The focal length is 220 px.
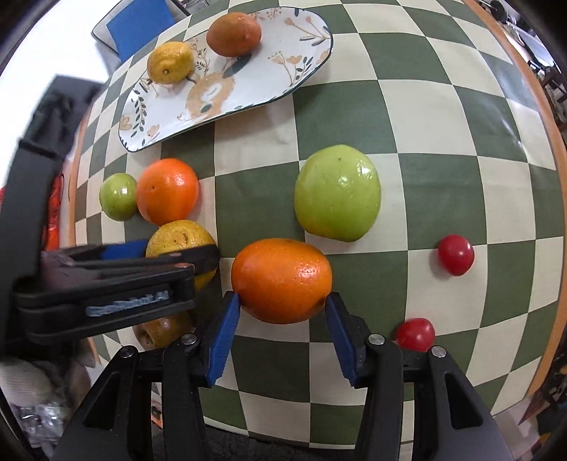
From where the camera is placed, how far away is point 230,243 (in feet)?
0.61

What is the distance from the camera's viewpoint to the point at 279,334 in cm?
17.6

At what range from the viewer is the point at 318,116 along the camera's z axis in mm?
158

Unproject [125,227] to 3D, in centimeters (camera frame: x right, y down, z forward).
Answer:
(-20.4, -1.9, 23.4)

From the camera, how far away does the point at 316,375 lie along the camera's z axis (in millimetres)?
168

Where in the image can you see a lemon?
(170, 61)

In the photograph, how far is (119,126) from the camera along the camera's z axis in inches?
7.82

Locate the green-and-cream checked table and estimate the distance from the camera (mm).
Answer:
(442, 141), 128 mm

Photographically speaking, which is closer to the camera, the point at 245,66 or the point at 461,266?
the point at 461,266

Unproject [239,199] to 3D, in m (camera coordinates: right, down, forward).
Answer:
(-0.036, -0.036, 0.181)

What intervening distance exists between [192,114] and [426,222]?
238 mm

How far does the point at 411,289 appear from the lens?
14.3 centimetres

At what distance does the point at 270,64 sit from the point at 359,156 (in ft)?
0.47

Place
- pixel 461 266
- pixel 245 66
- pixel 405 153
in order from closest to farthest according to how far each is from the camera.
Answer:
1. pixel 461 266
2. pixel 405 153
3. pixel 245 66

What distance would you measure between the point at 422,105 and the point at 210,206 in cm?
21.1

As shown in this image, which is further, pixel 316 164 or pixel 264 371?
pixel 264 371

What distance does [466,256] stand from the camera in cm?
10.9

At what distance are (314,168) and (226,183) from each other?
0.09 m

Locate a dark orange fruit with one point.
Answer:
[233,34]

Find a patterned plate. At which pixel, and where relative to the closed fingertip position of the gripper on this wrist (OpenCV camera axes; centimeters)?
[247,84], offset (-3.3, -18.3, 3.6)

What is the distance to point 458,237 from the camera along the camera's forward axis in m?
0.12
